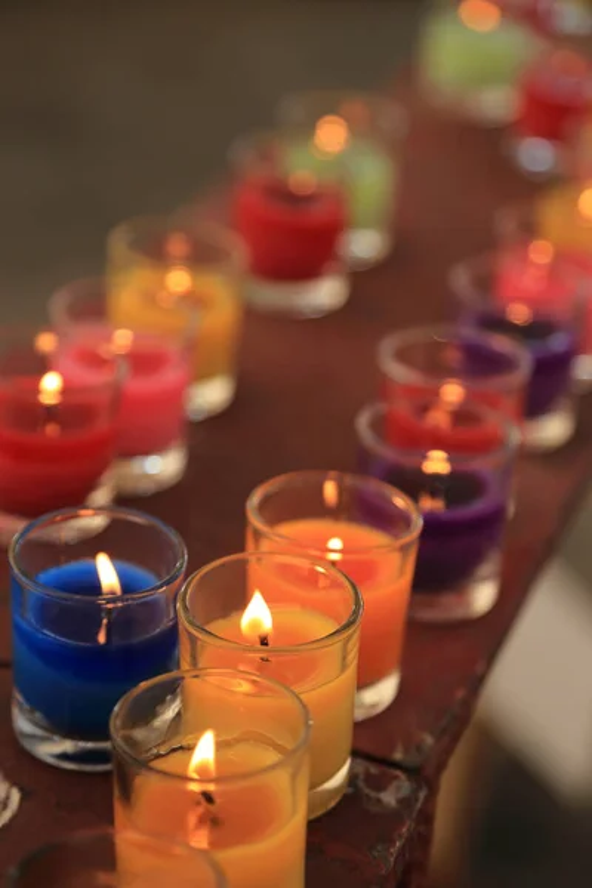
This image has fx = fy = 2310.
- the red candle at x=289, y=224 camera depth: 979 mm.
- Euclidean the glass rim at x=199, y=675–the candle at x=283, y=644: 48 mm.
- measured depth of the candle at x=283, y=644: 651 mm.
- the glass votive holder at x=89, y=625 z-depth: 644 mm.
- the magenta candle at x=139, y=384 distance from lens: 815 mm.
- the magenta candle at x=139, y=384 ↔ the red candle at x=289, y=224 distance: 186 mm.
